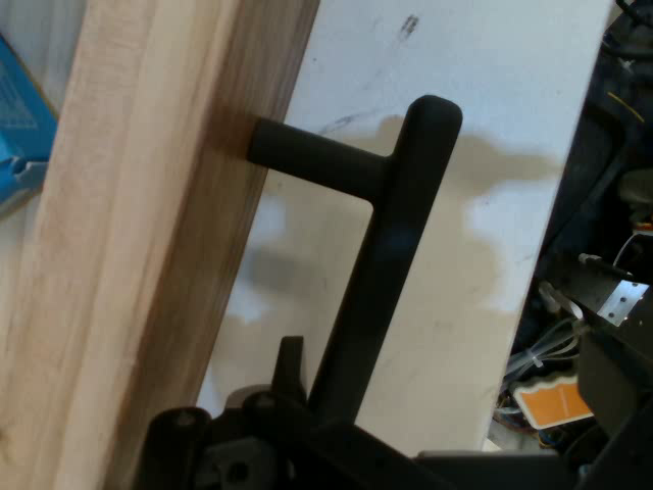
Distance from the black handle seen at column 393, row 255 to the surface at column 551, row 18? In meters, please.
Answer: ~0.129 m
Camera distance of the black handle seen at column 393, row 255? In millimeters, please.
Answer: ~158 mm
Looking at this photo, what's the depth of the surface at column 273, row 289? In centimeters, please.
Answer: ~25.0 cm
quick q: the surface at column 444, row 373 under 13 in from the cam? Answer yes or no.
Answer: Yes
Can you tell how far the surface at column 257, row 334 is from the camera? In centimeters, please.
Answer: ~25.2 cm
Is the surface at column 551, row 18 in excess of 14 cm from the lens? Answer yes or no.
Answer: Yes
